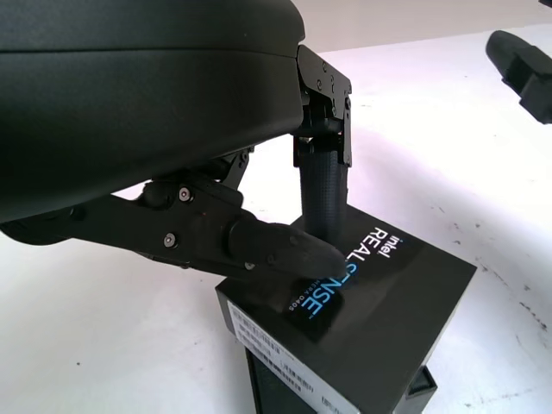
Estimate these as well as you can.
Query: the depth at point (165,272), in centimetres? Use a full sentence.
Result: The distance from the camera to point (165,272) is 27.8 centimetres.
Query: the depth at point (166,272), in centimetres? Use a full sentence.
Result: The distance from the camera to point (166,272) is 27.8 centimetres.
